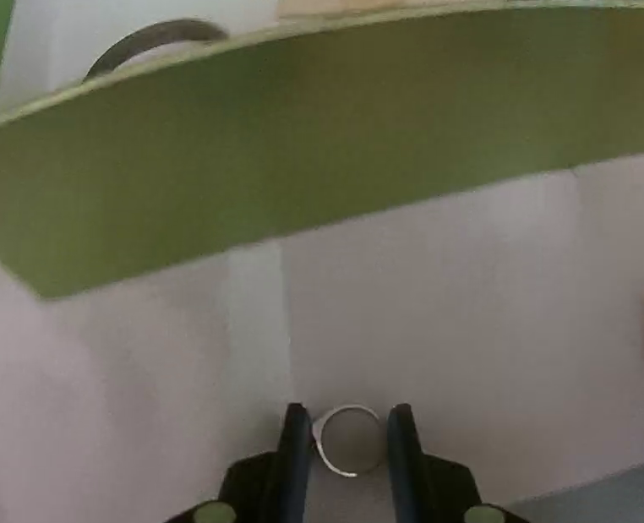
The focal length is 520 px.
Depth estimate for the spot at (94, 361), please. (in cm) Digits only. 13.1
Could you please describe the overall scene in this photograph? Two dark gripper fingers extend from the bottom edge, with a thin, pale metallic ring between their tips. Behind them is a plain, pale greyish-pink surface, and a wide green band crosses the upper part of the view. Part of a dark, curved object is visible beyond the band at the upper left.
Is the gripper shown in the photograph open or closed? Partly open
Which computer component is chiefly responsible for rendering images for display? The graphics processing unit (GPU)
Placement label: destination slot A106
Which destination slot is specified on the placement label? Slot A106
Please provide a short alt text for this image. A thin silver-coloured ring sits between two dark gripper fingers, below a broad green band.
